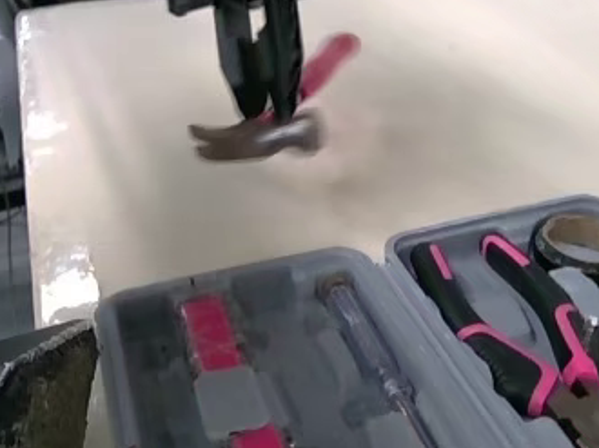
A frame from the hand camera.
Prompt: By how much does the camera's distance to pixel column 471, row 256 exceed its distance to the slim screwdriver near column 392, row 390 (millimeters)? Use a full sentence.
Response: Pixel column 471, row 256 is more remote from the camera than the slim screwdriver near column 392, row 390 by 60 millimetres.

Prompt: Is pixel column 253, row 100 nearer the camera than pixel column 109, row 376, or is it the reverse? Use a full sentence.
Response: Between pixel column 253, row 100 and pixel column 109, row 376, the one that comes first in depth is pixel column 109, row 376.

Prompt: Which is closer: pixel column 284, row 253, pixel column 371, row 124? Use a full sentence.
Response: Of pixel column 371, row 124 and pixel column 284, row 253, the one nearer the lens is pixel column 284, row 253.

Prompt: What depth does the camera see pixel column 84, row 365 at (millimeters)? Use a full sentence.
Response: Along the camera's viewing axis, pixel column 84, row 365 is 95 millimetres out.

